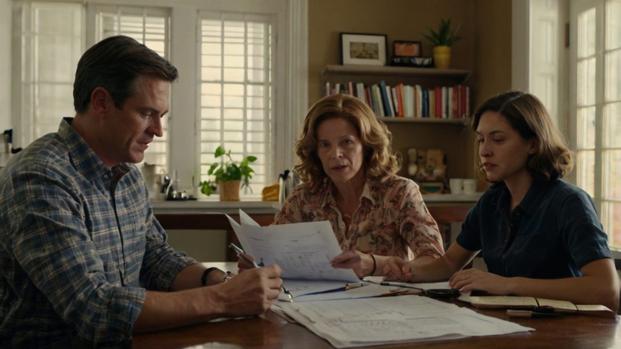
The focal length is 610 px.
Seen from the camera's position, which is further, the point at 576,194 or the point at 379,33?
the point at 379,33

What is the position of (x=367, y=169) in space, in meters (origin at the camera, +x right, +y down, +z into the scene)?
(0.20, -0.02, 2.12)

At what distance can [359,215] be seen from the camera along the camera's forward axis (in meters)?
2.04

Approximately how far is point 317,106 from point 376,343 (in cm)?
128

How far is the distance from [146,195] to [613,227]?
2.73m

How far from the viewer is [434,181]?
453cm

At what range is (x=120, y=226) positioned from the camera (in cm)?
141

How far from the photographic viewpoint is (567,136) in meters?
3.75

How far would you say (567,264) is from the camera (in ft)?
5.12

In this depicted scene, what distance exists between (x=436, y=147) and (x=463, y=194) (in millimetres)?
535

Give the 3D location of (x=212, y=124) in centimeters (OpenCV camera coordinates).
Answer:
(-70, -36, 440)

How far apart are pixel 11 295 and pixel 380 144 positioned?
1.28 metres

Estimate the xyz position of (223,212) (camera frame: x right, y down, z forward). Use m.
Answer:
(-0.57, 0.25, 4.03)

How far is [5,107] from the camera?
405 centimetres

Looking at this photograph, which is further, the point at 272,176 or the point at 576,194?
the point at 272,176

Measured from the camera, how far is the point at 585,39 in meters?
3.66

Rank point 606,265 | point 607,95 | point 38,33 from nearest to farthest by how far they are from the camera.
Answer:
1. point 606,265
2. point 607,95
3. point 38,33

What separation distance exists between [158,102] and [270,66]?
318cm

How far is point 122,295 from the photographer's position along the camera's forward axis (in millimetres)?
1059

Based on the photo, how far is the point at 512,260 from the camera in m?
1.61

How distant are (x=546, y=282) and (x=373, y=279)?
1.43 feet

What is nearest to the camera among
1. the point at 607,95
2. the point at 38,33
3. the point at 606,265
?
the point at 606,265

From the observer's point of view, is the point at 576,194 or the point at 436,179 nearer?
the point at 576,194
